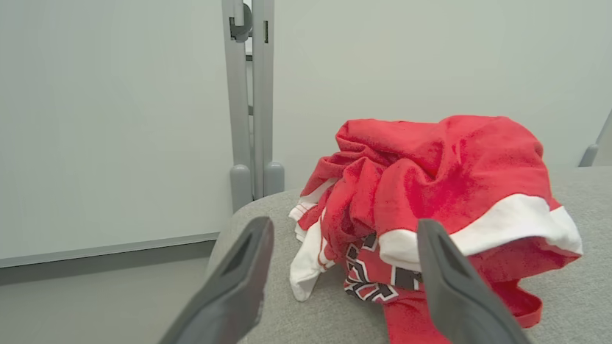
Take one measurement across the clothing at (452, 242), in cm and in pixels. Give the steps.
Actual size ≈ 19.4 cm
Opposite edges: (327, 156), (542, 305)
Size in the image = √((542 - 327)² + (305 - 156)²) = 262 px
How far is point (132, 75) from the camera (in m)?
0.579
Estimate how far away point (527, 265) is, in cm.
21.5
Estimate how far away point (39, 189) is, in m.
0.617
